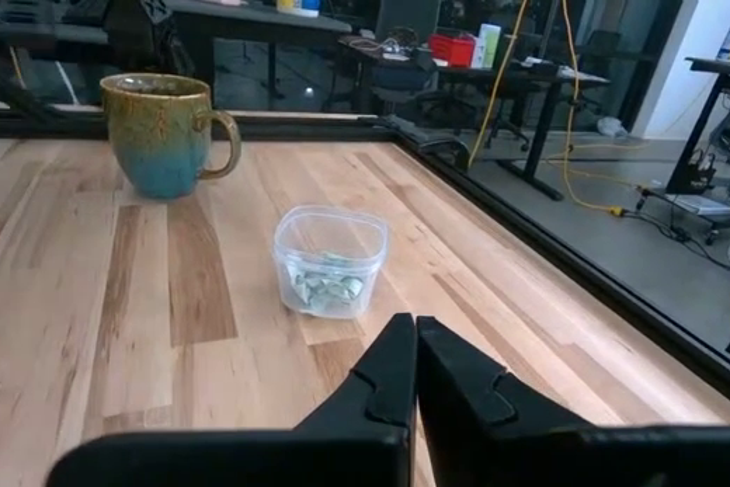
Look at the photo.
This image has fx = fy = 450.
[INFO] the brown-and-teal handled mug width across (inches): 4.8
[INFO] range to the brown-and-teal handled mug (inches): 16.4
